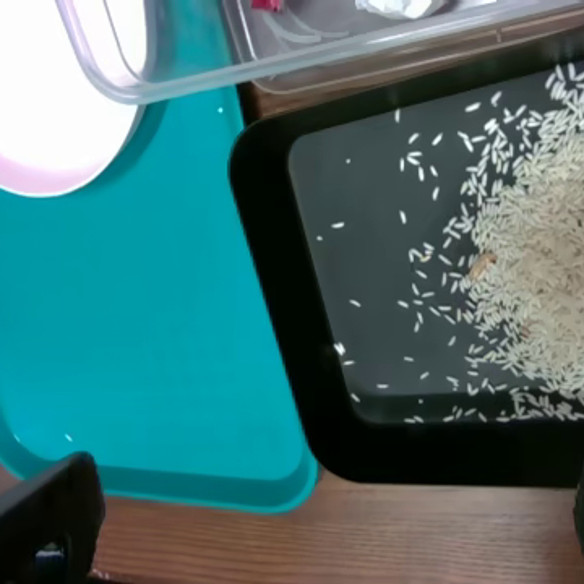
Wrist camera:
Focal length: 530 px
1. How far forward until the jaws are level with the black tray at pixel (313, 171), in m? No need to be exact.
0.19 m from the fingertips.
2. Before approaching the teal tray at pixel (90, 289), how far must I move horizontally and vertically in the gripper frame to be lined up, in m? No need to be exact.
The gripper should go 0.17 m left and 0.07 m down.
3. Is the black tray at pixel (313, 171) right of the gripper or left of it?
I'm going with left.
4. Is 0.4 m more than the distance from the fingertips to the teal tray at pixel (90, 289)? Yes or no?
yes
